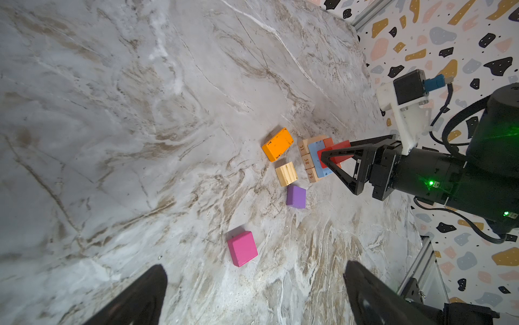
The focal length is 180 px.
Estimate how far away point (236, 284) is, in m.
0.231
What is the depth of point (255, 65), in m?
0.325
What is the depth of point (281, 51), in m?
0.373
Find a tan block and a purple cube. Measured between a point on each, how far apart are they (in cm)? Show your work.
Tan block: at (287, 175), depth ~ 29.7 cm
Purple cube: at (296, 194), depth ~ 29.8 cm
Offset across the image ~ 3.2 cm
Depth offset = 29.8 - 29.7 = 0.1 cm
Total distance = sqrt(offset across the image**2 + depth offset**2) = sqrt(3.2**2 + 0.1**2) = 3.2 cm
